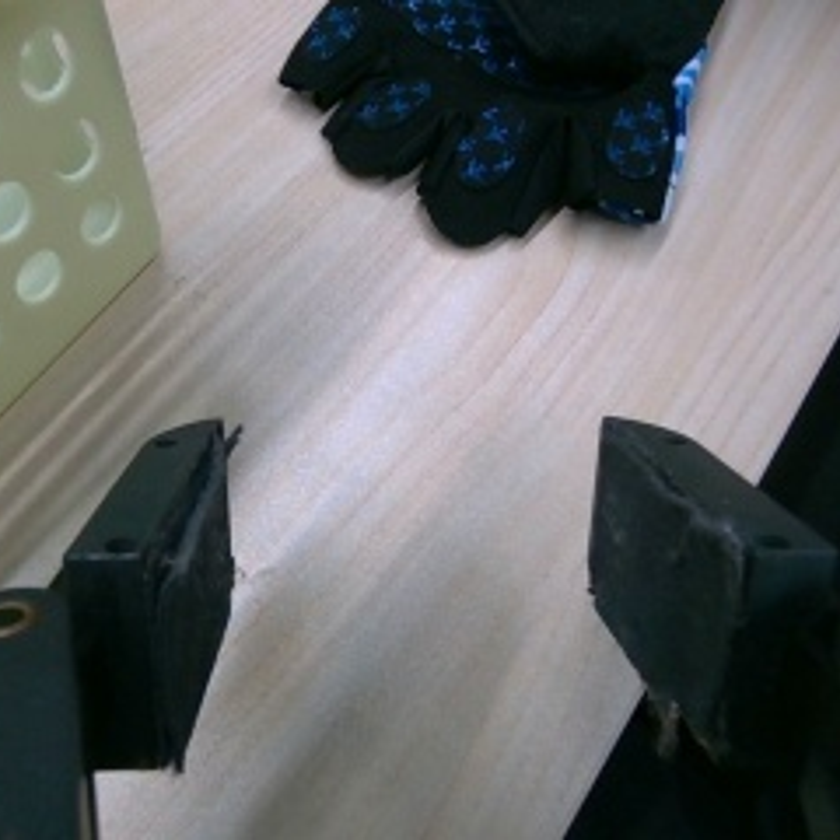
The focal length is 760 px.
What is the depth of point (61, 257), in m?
0.124
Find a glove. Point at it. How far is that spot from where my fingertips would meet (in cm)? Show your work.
Where the fingertips would meet: at (418, 470), depth ≈ 11.4 cm
Glove: at (537, 134), depth ≈ 15.8 cm
Ahead = object depth − fingertip depth = 15.8 − 11.4 = 4.4 cm
Right of the fingertips ≈ 2.9 cm
Down from the fingertips ≈ -6.7 cm
Total distance = √(ahead² + right² + down²) = √(4.4² + 2.9² + (-6.7)²) = 8.5 cm
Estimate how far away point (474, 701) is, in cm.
11.6
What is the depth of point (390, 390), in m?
0.140
